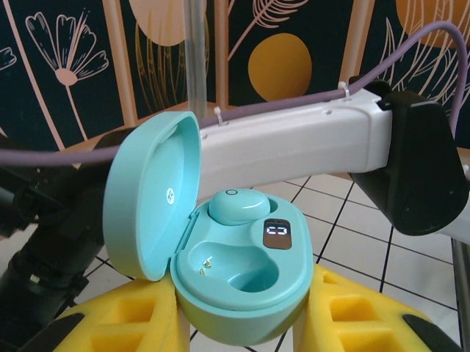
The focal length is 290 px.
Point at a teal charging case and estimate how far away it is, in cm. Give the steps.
Position in the image: (242, 292)
Opposite edges: (115, 155), (296, 319)
Apparent size = sqrt((296 - 115)^2 + (319 - 155)^2) = 244 px
True size: about 5.7 cm
Depth = focal length * true size / apparent size = 290 * 5.7 / 244 = 6.8 cm
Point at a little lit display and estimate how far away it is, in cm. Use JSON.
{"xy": [277, 235], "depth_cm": 8.7}
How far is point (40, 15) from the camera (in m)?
0.487
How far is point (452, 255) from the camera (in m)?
0.506
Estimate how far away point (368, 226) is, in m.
0.564
